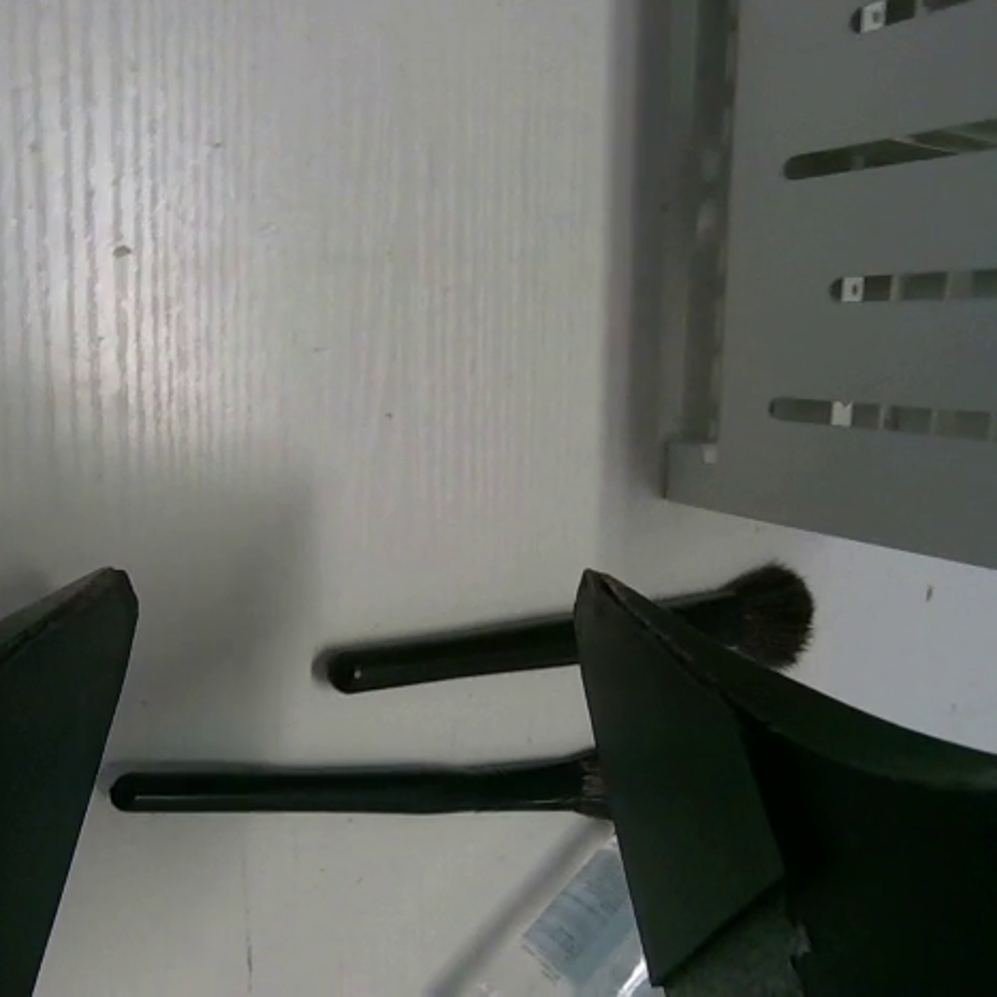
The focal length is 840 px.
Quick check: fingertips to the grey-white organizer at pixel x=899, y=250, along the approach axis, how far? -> 8.7 cm
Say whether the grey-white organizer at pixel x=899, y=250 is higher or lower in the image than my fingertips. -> higher
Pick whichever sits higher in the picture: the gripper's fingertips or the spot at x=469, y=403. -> the spot at x=469, y=403
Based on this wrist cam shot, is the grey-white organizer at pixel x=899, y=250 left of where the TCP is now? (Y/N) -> N
